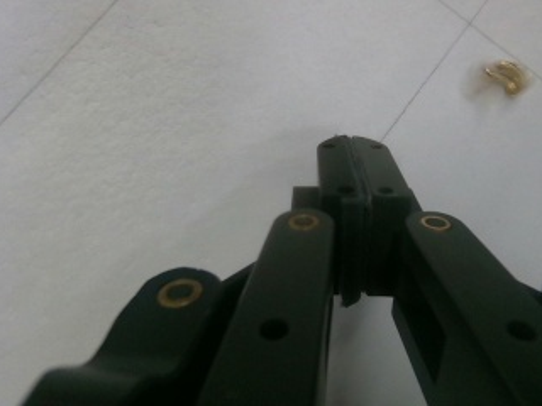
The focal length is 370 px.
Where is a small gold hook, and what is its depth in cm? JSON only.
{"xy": [507, 71], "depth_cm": 12.1}
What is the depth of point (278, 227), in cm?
7.8
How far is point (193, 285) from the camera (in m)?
0.07
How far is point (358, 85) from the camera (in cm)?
11.7
